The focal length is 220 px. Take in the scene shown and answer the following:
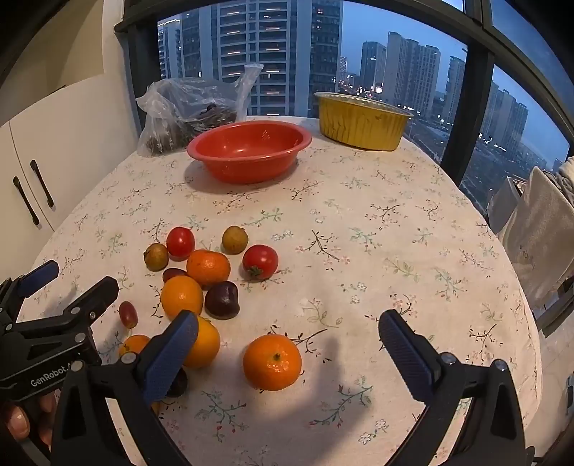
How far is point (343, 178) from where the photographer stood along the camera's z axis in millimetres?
328

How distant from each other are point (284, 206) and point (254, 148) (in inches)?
7.54

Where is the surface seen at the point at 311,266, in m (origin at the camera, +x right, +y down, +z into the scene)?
(0.022, 0.016, 0.209)

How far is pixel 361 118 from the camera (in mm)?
370

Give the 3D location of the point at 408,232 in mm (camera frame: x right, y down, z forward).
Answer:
(151, -21, 245)

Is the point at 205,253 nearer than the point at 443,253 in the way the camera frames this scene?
Yes

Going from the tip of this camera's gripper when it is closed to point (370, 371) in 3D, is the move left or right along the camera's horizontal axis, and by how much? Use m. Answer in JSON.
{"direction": "right", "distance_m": 0.062}

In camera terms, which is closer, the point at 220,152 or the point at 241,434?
the point at 241,434

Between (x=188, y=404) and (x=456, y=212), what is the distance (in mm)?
423

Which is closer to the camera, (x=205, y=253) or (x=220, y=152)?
(x=205, y=253)

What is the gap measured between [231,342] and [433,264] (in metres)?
0.222

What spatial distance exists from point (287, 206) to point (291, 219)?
0.99 inches

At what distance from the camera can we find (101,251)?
0.216m

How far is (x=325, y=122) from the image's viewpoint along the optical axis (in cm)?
44.1

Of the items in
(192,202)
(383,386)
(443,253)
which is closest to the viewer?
(383,386)

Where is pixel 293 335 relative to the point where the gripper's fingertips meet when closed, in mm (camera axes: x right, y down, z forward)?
(4, 31, 35)

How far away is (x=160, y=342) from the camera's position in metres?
0.075

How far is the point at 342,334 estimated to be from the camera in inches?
6.39

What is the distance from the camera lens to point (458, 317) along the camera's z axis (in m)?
0.163

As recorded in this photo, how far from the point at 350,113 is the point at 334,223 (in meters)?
0.283

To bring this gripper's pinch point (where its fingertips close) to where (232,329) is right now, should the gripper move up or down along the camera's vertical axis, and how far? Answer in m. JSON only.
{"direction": "down", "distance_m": 0.028}

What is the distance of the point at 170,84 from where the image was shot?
362mm

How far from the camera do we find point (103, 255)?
0.698ft

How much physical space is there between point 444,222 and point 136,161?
647 mm

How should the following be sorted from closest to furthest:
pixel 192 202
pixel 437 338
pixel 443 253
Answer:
1. pixel 437 338
2. pixel 443 253
3. pixel 192 202

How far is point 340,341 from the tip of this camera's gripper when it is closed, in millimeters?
62

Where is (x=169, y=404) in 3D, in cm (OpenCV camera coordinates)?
(-9.0, 11.8, 11.8)
